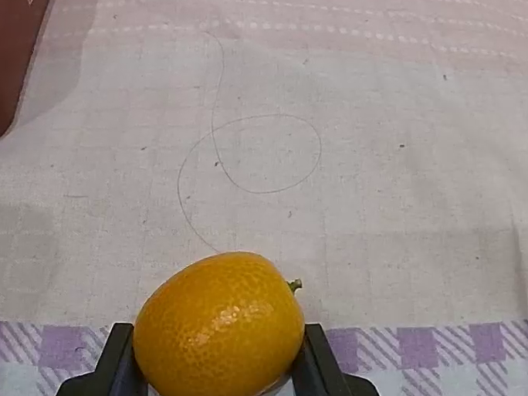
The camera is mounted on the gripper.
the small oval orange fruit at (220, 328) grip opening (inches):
1.6
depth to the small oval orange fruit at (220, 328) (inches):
3.9
